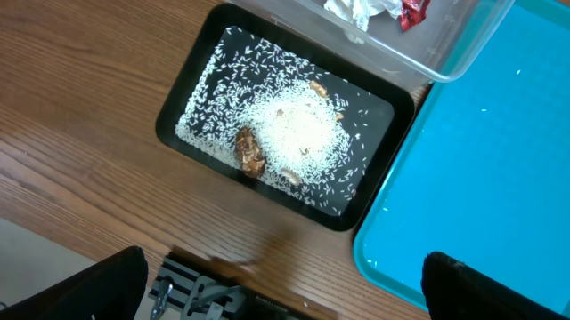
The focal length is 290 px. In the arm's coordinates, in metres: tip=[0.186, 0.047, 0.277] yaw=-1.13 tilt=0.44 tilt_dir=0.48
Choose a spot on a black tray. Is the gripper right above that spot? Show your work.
Black tray: at (228, 16)
Where the gripper would land: (288, 182)
Offset right in the image ≈ -0.077 m
Offset up in the image ≈ 0.208 m
Image right, in the arm's axes = (cos(yaw), sin(yaw)) = (cos(-1.13), sin(-1.13)) = (0.427, -0.904)
Image up, in the arm's axes = (-sin(yaw), cos(yaw)) = (0.904, 0.427)
Move = offset right × image right + offset up × image up = -0.077 × (0.427, -0.904) + 0.208 × (0.904, 0.427) = (0.155, 0.158) m
New position = tip + move = (0.186, 0.047) + (0.155, 0.158) = (0.341, 0.205) m
Length of the move = √(0.155² + 0.158²) = 0.221 m
Lined up (within 0.02 m)? 0.221 ≥ 0.02, so no
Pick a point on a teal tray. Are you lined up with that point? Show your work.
Teal tray: at (472, 203)
Where the gripper would land: (288, 182)
Offset right in the image ≈ 0.239 m
Offset up in the image ≈ -0.023 m
Image right, in the arm's axes = (cos(yaw), sin(yaw)) = (cos(-1.13), sin(-1.13)) = (0.427, -0.904)
Image up, in the arm's axes = (-sin(yaw), cos(yaw)) = (0.904, 0.427)
Move = offset right × image right + offset up × image up = 0.239 × (0.427, -0.904) + (-0.023) × (0.904, 0.427) = (0.081, -0.226) m
New position = tip + move = (0.186, 0.047) + (0.081, -0.226) = (0.267, -0.179) m
Length of the move = √(0.081² + (-0.226)²) = 0.240 m
Lined up (within 0.02 m)? 0.240 ≥ 0.02, so no
